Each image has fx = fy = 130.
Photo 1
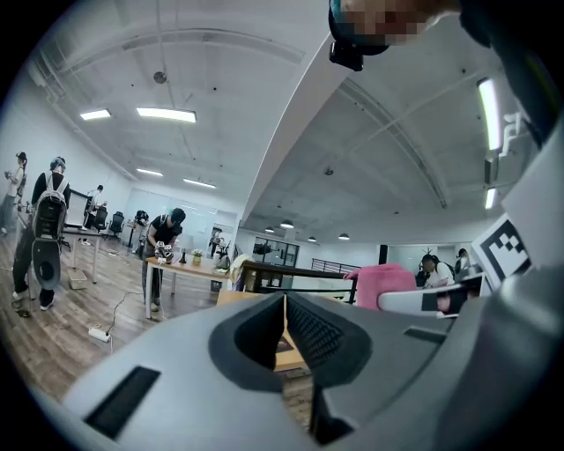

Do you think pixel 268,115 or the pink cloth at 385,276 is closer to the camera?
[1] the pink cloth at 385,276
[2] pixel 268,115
1
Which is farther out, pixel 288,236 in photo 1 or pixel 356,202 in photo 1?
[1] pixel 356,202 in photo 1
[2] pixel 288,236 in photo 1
2
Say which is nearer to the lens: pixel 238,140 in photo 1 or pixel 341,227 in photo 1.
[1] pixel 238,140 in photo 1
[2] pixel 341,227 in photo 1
1
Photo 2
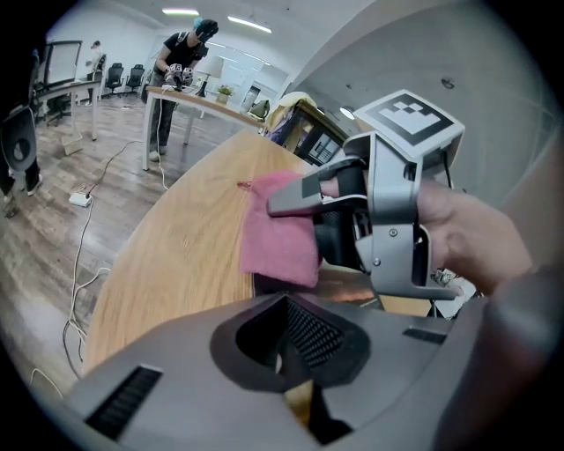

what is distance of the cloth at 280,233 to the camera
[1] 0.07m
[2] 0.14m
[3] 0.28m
2
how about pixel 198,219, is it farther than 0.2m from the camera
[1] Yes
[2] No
2
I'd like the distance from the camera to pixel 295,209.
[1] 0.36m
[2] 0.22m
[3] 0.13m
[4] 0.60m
3
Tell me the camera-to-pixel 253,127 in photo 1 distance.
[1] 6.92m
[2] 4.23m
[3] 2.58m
3
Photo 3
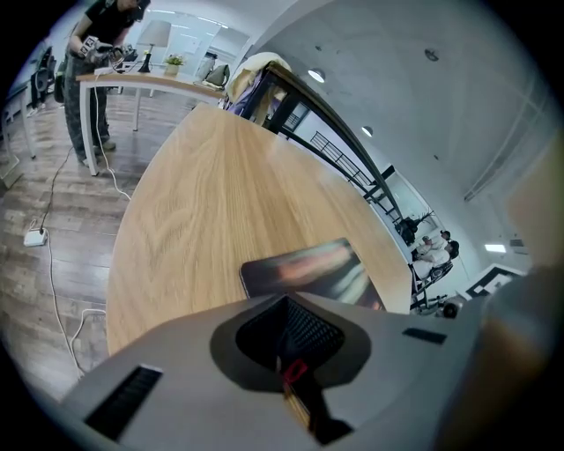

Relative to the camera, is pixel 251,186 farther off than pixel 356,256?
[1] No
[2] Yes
1
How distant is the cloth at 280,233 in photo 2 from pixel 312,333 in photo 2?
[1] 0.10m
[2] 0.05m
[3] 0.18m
1
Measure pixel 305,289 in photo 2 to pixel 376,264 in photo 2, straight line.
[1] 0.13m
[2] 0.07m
2
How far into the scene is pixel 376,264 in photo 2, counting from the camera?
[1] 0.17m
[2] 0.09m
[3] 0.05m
2
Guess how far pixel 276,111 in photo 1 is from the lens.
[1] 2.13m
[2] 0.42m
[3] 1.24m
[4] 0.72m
1
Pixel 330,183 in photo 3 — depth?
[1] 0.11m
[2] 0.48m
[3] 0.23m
2
